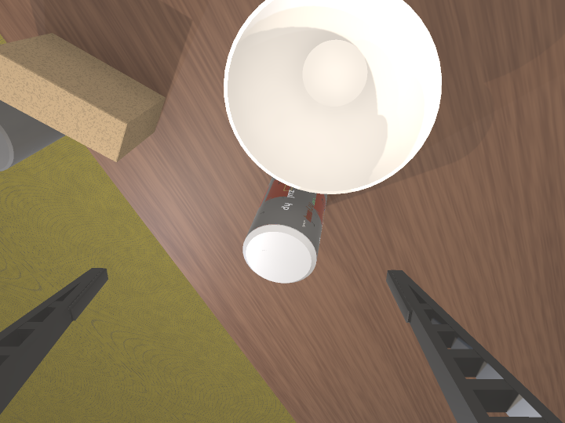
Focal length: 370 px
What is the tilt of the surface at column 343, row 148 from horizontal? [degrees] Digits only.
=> 58
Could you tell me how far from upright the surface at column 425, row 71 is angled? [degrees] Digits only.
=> 21
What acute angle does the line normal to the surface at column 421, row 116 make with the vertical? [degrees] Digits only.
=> 70
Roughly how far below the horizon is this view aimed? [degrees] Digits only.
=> 55
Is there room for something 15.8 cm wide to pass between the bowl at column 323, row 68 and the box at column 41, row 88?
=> No
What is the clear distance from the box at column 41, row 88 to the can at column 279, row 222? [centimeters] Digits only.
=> 13.8
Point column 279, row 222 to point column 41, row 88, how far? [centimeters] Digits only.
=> 23.8
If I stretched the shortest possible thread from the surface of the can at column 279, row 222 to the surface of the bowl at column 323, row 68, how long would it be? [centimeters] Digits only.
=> 1.9
